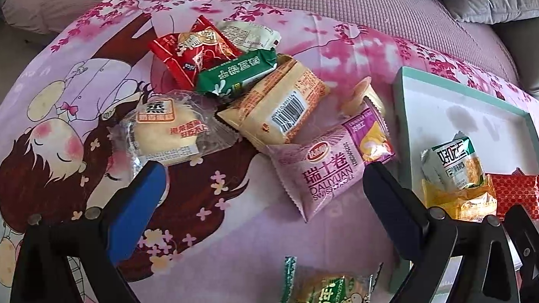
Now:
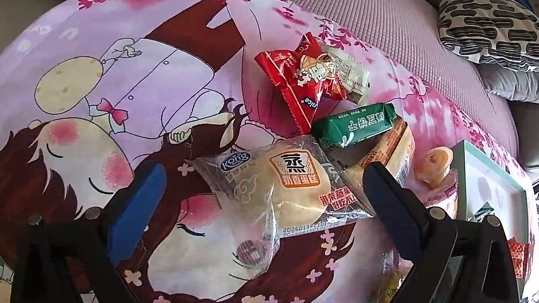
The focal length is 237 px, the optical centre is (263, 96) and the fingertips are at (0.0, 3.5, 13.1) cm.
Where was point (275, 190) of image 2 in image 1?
[135, 127]
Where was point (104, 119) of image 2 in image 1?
[65, 114]
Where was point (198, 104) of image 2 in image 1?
[120, 90]
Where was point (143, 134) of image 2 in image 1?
[87, 118]
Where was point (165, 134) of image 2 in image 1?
[99, 115]
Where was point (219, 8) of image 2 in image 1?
[144, 22]
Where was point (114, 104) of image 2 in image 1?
[70, 103]
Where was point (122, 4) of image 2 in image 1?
[78, 40]
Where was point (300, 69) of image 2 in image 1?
[178, 44]
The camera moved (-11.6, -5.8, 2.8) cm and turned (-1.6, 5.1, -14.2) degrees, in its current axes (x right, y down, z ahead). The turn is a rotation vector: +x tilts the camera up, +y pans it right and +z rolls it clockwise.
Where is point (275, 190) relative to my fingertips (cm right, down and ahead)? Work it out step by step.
Same point in image 1: (135, 127)
Lens distortion: too large to triangulate
Estimated depth ≈ 12.0 cm
Right of the camera ≈ 0.7 cm
Down from the camera ≈ 5.0 cm
Offset = (right, down, depth) − fingertips = (0.7, 5.0, 12.0) − (0.0, 3.5, 13.1) = (0.7, 1.5, -1.1) cm
Between the fingers? maybe
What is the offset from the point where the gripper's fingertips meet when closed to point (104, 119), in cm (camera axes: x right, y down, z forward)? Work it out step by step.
Same point in image 1: (65, 114)
Lens distortion: too large to triangulate
Estimated depth ≈ 14.6 cm
Right of the camera ≈ -11.7 cm
Down from the camera ≈ 1.7 cm
Offset = (right, down, depth) − fingertips = (-11.7, 1.7, 14.6) − (0.0, 3.5, 13.1) = (-11.7, -1.8, 1.5) cm
Between the fingers? no
